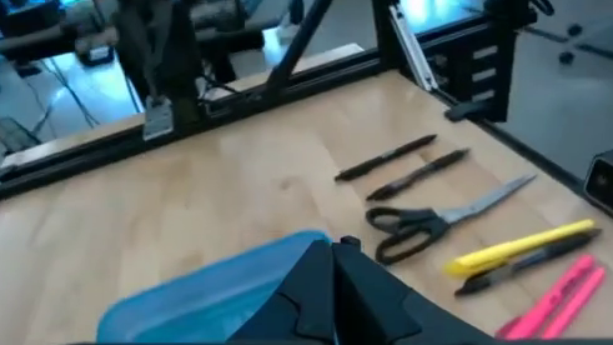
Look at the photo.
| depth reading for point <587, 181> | 410 millimetres. |
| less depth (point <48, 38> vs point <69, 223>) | Point <69, 223>. |
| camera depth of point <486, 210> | 432 millimetres. |
